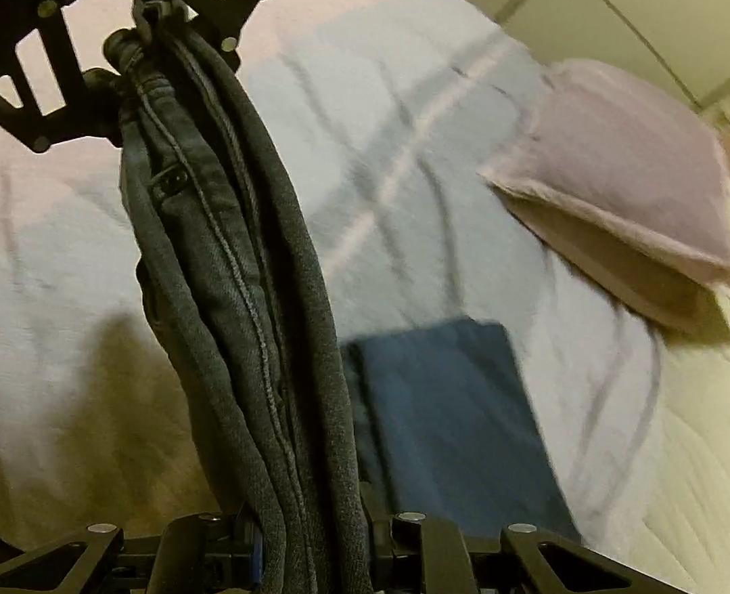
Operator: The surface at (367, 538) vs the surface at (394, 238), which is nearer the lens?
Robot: surface at (367, 538)
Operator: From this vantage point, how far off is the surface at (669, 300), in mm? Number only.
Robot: 793
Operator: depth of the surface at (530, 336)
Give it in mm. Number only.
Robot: 717
